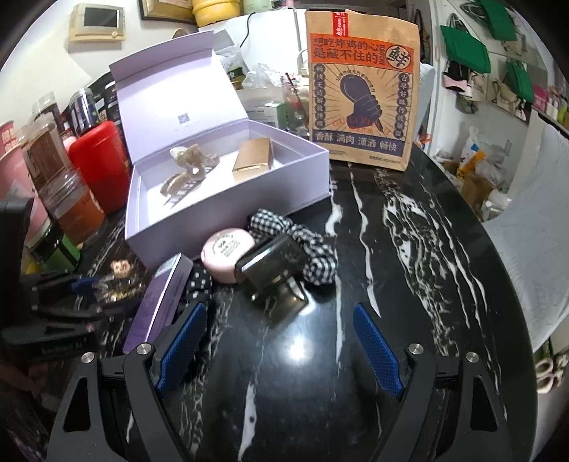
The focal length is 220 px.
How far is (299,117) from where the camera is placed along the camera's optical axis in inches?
16.98

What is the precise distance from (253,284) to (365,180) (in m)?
0.22

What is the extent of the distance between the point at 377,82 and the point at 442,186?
0.584 ft

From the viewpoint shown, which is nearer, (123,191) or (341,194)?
(341,194)

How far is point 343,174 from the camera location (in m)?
0.29

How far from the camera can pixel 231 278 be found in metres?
0.18

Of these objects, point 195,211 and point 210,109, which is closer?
point 195,211

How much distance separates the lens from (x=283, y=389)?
0.12 m

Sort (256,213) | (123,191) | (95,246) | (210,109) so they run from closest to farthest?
(256,213), (95,246), (123,191), (210,109)

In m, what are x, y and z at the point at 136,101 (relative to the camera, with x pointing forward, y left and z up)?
(0.284, 0.271, 0.267)

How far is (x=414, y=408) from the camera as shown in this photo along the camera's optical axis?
0.04 meters

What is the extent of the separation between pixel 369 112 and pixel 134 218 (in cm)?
32.4

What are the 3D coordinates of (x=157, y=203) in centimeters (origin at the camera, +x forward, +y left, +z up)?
(29.2, 18.6, 5.9)

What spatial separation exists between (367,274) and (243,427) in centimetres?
15.4

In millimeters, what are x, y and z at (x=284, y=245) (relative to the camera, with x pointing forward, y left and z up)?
(150, -3, -2)

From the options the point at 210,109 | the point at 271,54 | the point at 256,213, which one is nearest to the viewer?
the point at 256,213

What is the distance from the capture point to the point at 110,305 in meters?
0.14

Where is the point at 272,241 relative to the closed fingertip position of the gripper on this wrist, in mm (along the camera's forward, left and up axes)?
(23, 7, 38)

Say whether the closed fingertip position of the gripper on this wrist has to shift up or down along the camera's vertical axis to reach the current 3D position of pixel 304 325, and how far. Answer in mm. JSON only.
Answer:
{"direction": "down", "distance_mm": 25}

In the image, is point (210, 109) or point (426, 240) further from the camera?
point (210, 109)

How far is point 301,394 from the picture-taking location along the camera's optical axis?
118mm

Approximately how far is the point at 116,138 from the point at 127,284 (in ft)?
0.85

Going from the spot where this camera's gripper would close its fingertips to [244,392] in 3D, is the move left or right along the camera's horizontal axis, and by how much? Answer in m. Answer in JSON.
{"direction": "left", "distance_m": 0.025}

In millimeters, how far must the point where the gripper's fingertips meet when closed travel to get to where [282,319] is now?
37

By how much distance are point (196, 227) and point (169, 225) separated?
0.086ft

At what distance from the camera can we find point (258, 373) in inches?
5.18

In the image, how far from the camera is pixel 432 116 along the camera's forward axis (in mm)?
1308
